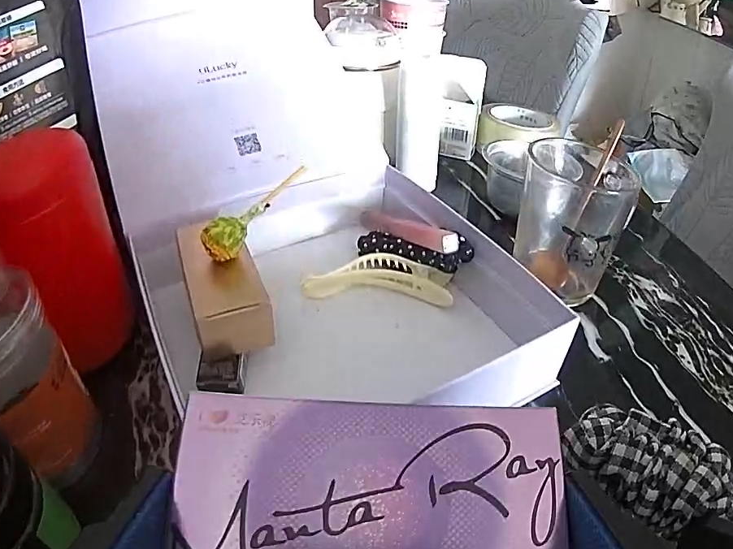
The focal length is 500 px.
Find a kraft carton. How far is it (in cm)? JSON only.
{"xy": [227, 304], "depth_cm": 27.4}
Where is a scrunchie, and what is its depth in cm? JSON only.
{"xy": [650, 458], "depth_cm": 11.3}
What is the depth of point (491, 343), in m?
0.334
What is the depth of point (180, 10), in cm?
38.3
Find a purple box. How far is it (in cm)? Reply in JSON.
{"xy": [366, 507], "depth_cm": 10.0}
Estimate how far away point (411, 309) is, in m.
0.358
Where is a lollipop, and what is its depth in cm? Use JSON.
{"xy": [223, 239], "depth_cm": 28.4}
